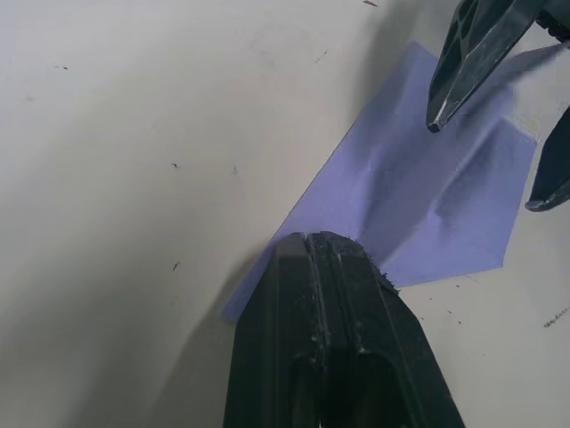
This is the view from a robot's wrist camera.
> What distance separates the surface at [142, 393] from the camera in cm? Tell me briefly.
About 8 cm from the camera.
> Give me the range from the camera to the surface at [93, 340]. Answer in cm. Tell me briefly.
8 cm.
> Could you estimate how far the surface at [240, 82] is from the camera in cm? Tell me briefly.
I'd say 12 cm.
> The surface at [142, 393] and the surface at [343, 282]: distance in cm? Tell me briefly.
Roughly 5 cm in a straight line.
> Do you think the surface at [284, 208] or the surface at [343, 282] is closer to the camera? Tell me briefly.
It looks like the surface at [343, 282] is nearer.
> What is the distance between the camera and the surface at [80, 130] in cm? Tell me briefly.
The depth is 10 cm.
